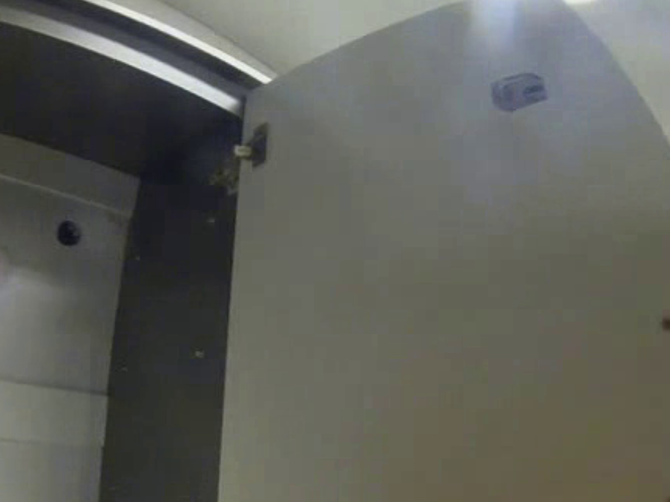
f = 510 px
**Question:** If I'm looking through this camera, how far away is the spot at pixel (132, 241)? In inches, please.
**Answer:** about 25.3 inches

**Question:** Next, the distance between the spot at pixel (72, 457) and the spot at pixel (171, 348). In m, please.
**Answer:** about 0.214 meters

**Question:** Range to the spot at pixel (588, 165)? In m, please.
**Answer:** about 0.262 meters

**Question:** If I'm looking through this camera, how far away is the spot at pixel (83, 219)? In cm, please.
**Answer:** about 61.8 centimeters

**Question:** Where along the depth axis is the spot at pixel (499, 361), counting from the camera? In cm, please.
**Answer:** about 25.3 centimeters

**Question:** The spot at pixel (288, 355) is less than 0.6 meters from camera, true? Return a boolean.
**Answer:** true

